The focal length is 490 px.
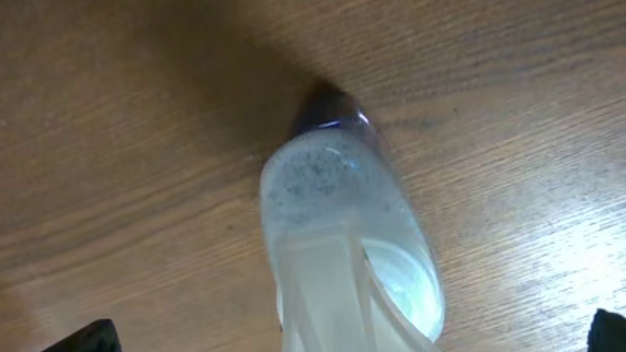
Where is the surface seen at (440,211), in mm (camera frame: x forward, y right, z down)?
(245, 65, 18)

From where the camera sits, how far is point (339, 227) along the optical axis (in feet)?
0.42

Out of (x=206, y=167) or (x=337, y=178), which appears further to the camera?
(x=206, y=167)

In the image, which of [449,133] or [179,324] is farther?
[179,324]

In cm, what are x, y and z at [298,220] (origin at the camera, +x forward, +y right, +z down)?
(13.5, -0.4, 1.2)

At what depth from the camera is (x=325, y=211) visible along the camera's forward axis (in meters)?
0.13

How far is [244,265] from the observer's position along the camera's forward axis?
0.853 feet

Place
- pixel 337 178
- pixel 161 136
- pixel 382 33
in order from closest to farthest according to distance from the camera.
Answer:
pixel 337 178 → pixel 382 33 → pixel 161 136

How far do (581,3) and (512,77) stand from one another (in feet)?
0.14

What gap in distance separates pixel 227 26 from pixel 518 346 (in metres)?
0.23

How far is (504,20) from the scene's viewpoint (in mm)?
217

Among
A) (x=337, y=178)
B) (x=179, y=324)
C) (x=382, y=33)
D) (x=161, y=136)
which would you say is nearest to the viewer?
(x=337, y=178)

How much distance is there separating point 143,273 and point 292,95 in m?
0.12

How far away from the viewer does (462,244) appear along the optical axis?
9.83 inches

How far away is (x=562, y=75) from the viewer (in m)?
0.22

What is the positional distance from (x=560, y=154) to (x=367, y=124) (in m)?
0.10

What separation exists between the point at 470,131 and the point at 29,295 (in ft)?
0.82

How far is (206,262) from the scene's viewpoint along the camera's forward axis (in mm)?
261

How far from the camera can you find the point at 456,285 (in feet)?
0.84

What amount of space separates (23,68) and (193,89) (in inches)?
3.23

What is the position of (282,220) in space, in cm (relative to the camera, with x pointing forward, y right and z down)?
(13.9, -0.8, 1.2)

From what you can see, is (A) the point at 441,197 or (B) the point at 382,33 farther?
(A) the point at 441,197

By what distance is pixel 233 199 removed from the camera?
250 mm
